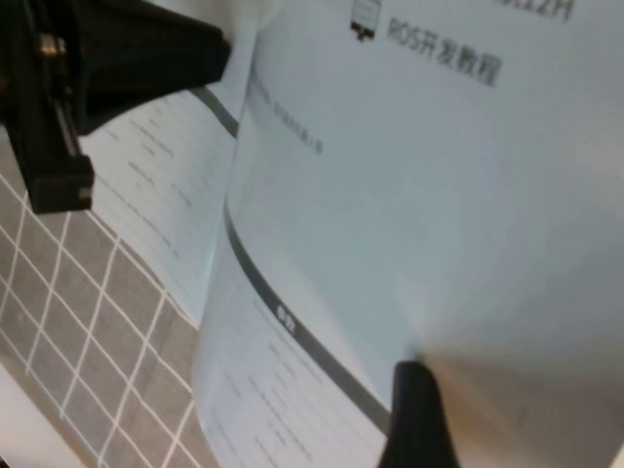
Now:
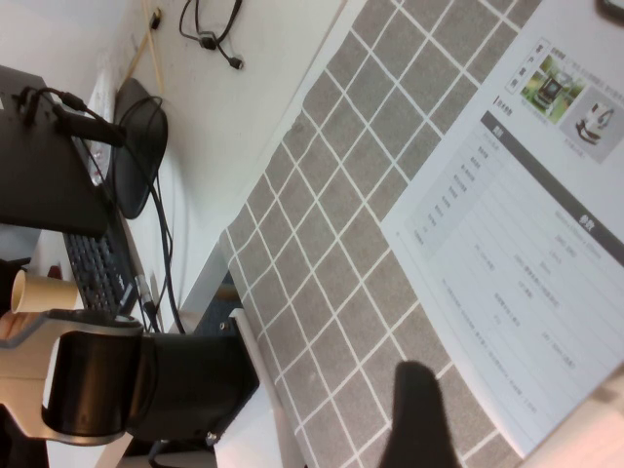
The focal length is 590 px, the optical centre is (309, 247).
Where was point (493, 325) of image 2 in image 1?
[127, 205]
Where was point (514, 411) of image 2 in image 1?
[165, 280]
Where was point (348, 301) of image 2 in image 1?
[21, 229]
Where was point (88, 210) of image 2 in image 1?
out of view
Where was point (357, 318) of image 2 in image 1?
[34, 243]
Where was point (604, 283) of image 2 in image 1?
[182, 132]
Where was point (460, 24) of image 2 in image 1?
out of view
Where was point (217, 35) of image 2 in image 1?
out of view
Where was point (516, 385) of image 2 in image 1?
[159, 255]
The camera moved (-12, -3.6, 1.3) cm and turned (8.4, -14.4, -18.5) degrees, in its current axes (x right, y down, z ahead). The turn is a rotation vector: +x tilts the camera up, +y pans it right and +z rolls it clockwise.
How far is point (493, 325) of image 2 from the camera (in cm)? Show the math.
In image 1: (127, 205)
Lens distortion: small
Without the rotation = (127, 205) rotated by (-8.4, 14.4, 18.5) degrees = (287, 261)
Parallax in x = 287 - 493 = -206 px
Pixels from centre = 287 - 309 = -22 px
Depth = (focal length * move right - pixels from centre * move ahead) / parallax = (590 * (-12) - (-22) * 1.3) / (-206) = (-7080 - (-28.6)) / (-206) = -7051.4 / (-206) = 34.2 cm
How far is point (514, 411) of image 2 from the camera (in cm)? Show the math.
In image 1: (165, 280)
Lens distortion: small
Without the rotation = (165, 280) rotated by (-8.4, 14.4, 18.5) degrees = (296, 341)
Parallax in x = 296 - 514 = -218 px
Pixels from centre = 296 - 309 = -13 px
Depth = (focal length * move right - pixels from centre * move ahead) / parallax = (590 * (-12) - (-13) * 1.3) / (-218) = (-7080 - (-16.9)) / (-218) = -7063.1 / (-218) = 32.4 cm
